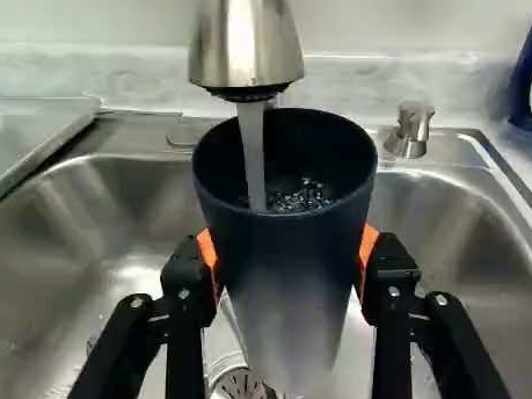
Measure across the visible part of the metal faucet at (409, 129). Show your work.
Physical size ≈ 6.8 cm
Opposite edges: (402, 157), (418, 101)
Size in the image = sqrt((418 - 402)^2 + (157 - 101)^2) = 58 px
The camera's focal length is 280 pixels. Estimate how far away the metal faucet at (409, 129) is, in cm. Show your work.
Distance = focal length * physical size / size in the image = 280 * 6.8 / 58 = 32.8 cm
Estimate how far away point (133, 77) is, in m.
0.424
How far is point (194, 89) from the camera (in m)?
0.427
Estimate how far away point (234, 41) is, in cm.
11.0
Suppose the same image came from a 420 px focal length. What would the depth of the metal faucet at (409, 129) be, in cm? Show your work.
Distance = focal length * physical size / size in the image = 420 * 6.8 / 58 = 49.2 cm
